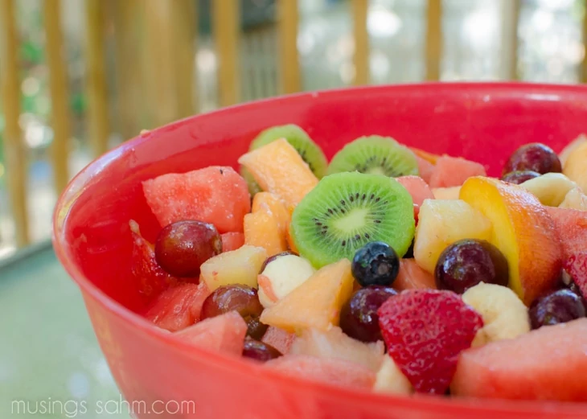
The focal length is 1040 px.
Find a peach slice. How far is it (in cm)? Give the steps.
Pixel: (519, 234)
Endpoints: (486, 178), (550, 289)
Size in pixels = √((550 − 486)² + (289 − 178)²) = 128 px
Physical size ≈ 4.5 cm
Distance = focal length × physical size ÷ size in pixels = 1040 × 4.5 ÷ 128 = 36.6 cm
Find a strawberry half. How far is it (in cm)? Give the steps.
Pixel: (428, 335)
Endpoints: (421, 289), (436, 393)
Size in pixels = √((436 − 421)² + (393 − 289)²) = 105 px
Physical size ≈ 3.1 cm
Distance = focal length × physical size ÷ size in pixels = 1040 × 3.1 ÷ 105 = 30.7 cm
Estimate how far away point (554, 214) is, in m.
0.38
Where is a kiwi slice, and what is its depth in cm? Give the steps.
Pixel: (351, 216)
Endpoints: (292, 229), (412, 205)
Size in pixels = √((412 − 292)² + (229 − 205)²) = 122 px
Physical size ≈ 4.9 cm
Distance = focal length × physical size ÷ size in pixels = 1040 × 4.9 ÷ 122 = 41.8 cm
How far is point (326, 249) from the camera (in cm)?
39.5
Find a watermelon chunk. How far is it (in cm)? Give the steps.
Pixel: (324, 370)
Endpoints: (264, 363), (374, 378)
Size in pixels = √((374 − 264)² + (378 − 363)²) = 111 px
Physical size ≈ 3.2 cm
Distance = focal length × physical size ÷ size in pixels = 1040 × 3.2 ÷ 111 = 30.0 cm
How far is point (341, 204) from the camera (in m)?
0.41
